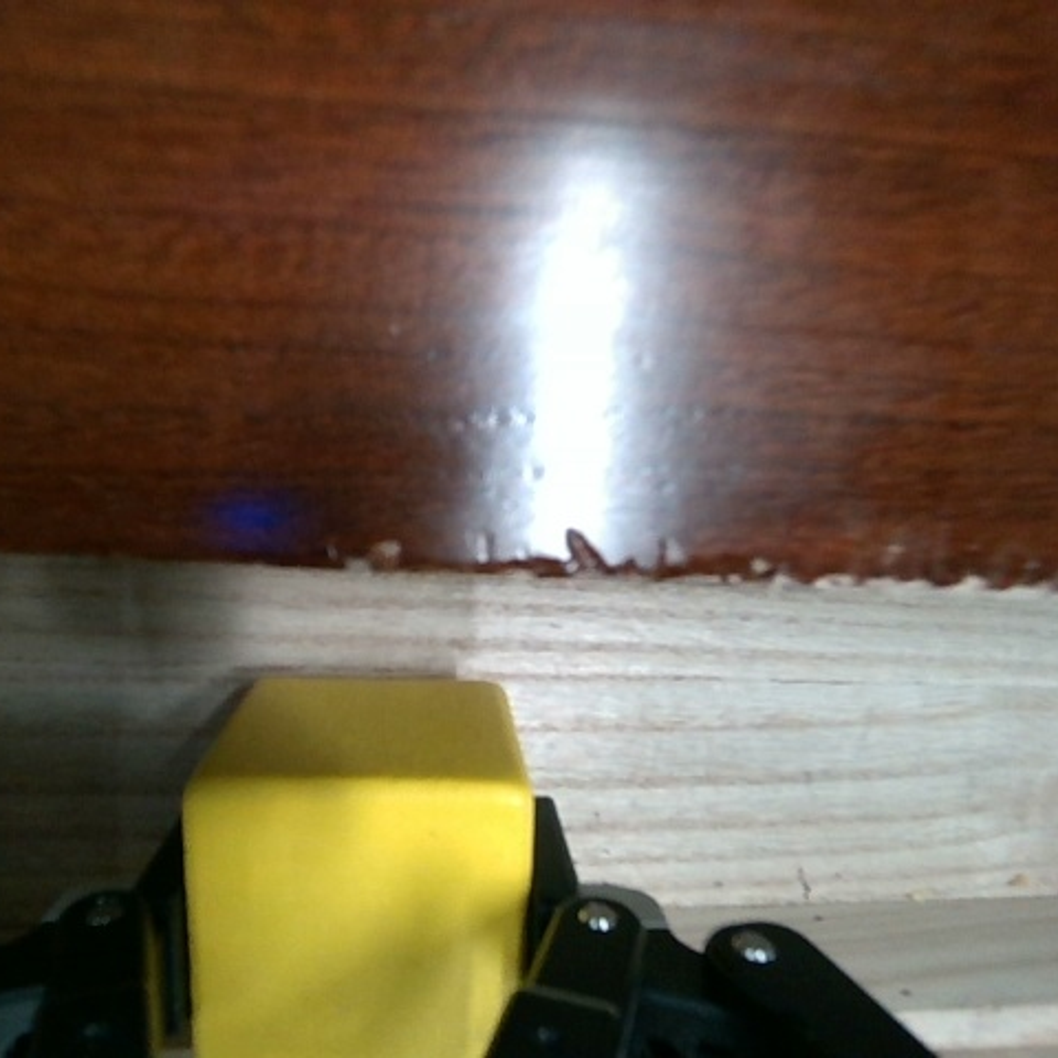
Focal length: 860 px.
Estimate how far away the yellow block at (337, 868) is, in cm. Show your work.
Real size ≈ 5.1 cm
Endpoints: (186, 868), (530, 868)
Size in pixels = 530 − 186 = 344 px
Depth = focal length × real size ÷ size in pixels = 860 × 5.1 ÷ 344 = 12.8 cm
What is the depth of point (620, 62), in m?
0.092
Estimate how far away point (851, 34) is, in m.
0.096
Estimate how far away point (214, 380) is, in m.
0.089
